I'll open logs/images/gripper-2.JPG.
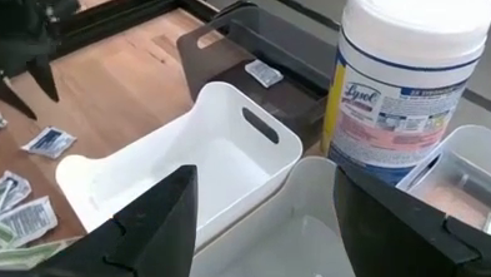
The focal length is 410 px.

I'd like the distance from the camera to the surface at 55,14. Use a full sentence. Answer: The distance between the lens and the surface at 55,14 is 39.3 centimeters.
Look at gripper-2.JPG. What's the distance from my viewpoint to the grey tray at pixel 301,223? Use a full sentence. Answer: The grey tray at pixel 301,223 has a depth from the camera of 40.5 centimeters.
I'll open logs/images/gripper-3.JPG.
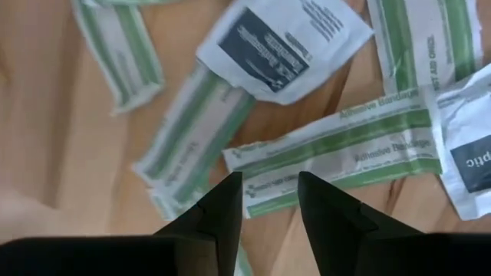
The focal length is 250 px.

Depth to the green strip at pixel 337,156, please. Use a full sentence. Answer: Measured from the camera, the green strip at pixel 337,156 is 10.9 centimeters away.
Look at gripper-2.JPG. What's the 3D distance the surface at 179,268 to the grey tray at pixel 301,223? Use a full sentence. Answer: Between the surface at 179,268 and the grey tray at pixel 301,223, the distance is 33.1 centimeters.
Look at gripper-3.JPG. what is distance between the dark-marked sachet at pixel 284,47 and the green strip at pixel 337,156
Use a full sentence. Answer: Measured point to point, the dark-marked sachet at pixel 284,47 and the green strip at pixel 337,156 are 5.3 centimeters apart.
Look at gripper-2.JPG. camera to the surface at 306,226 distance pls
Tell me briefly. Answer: The surface at 306,226 sits 40.3 centimeters from the camera.
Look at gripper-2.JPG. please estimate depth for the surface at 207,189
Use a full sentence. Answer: The surface at 207,189 lies at roughly 43.4 centimeters from the camera.
